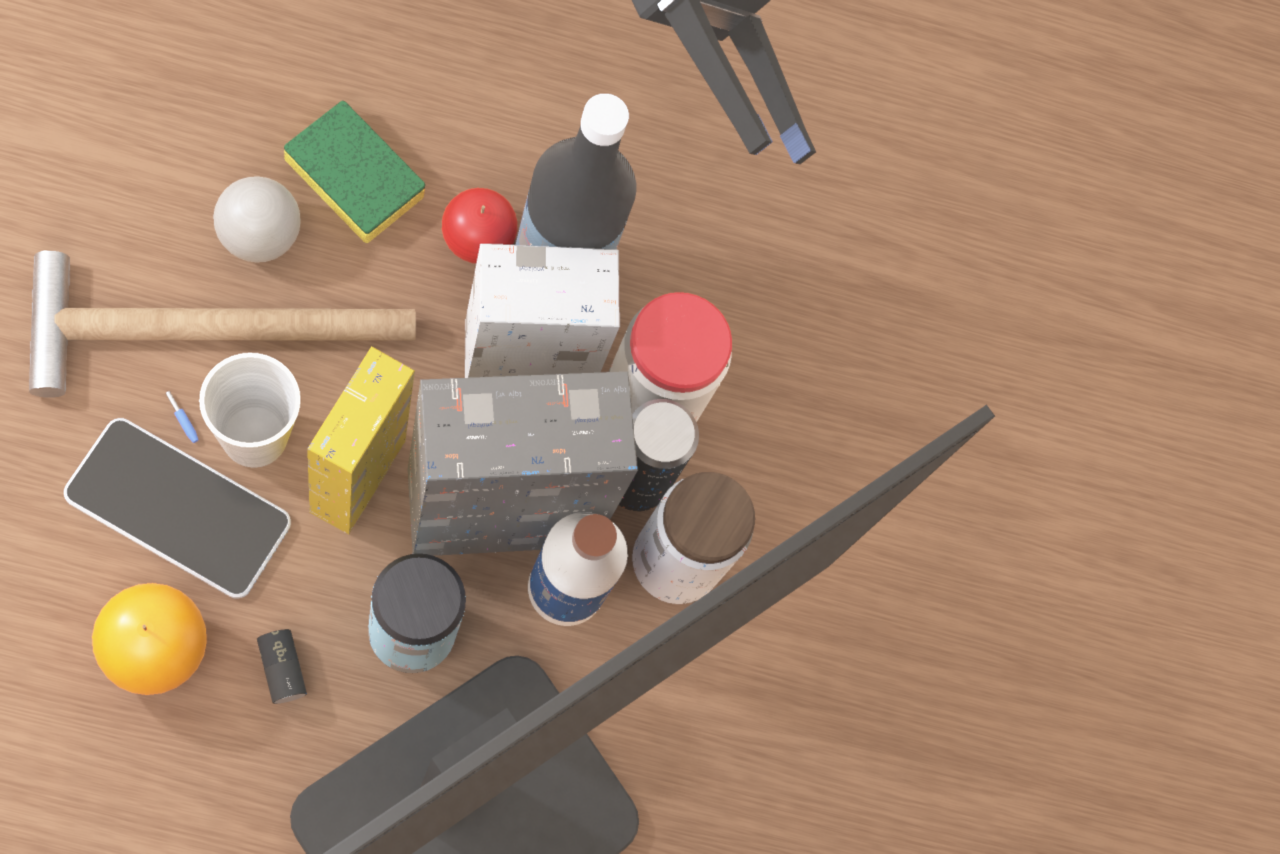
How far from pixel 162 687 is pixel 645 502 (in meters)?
0.39

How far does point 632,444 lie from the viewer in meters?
1.30

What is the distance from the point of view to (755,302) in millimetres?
1594

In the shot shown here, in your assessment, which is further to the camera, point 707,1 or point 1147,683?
point 1147,683

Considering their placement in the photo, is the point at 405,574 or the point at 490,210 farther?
the point at 490,210

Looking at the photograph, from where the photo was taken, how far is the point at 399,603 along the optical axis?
1353 mm

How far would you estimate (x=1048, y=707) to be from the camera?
1.53m

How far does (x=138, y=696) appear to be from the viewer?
56.14 inches

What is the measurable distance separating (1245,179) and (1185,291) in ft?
0.42

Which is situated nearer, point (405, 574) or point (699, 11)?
point (699, 11)

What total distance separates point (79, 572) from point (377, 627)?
0.25 metres

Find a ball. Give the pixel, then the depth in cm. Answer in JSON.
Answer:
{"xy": [257, 219], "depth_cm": 148.0}

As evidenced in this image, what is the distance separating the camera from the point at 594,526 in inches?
52.68

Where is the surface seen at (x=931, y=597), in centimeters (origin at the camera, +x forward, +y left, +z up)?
(154.3, -23.3, -13.6)

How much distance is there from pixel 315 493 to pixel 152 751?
223 mm

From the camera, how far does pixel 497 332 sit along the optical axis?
1403mm

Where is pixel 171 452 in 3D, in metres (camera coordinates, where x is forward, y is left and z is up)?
(1.474, 0.357, -0.019)

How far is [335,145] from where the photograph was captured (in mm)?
1550

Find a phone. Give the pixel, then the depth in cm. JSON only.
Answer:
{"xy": [178, 508], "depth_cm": 146.3}
